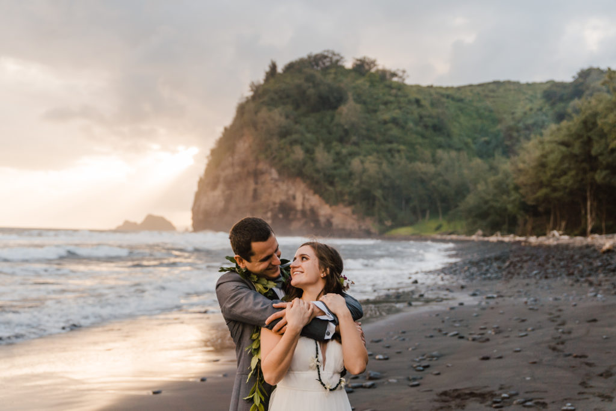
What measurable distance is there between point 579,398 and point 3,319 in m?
9.44

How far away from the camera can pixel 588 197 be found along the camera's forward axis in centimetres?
3734

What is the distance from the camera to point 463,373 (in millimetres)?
5500

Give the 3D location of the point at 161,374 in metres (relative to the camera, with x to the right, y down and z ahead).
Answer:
(-1.89, 2.18, 5.99)

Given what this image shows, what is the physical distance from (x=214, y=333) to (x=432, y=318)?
4.40 metres

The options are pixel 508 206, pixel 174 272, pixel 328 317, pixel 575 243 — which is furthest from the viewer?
pixel 508 206

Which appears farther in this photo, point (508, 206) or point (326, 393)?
point (508, 206)

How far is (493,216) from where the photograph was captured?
191ft

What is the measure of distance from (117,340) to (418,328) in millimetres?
5288

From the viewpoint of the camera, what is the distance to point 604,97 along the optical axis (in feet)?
117

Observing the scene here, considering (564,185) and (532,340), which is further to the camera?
(564,185)

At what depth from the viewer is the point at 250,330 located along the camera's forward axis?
2535 mm

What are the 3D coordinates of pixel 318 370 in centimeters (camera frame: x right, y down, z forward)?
(5, 80, 225)

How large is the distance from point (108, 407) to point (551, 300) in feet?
29.8

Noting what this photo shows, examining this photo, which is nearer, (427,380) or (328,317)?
(328,317)

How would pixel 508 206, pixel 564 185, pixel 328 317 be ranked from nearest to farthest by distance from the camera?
pixel 328 317, pixel 564 185, pixel 508 206

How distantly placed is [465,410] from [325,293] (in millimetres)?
2706

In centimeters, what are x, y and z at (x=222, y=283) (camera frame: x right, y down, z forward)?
(-47, 43, 258)

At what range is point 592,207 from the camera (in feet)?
131

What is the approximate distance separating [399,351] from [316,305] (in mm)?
5205

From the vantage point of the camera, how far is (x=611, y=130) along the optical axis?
3097 centimetres

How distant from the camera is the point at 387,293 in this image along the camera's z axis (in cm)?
1390

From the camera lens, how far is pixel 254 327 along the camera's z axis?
2520mm
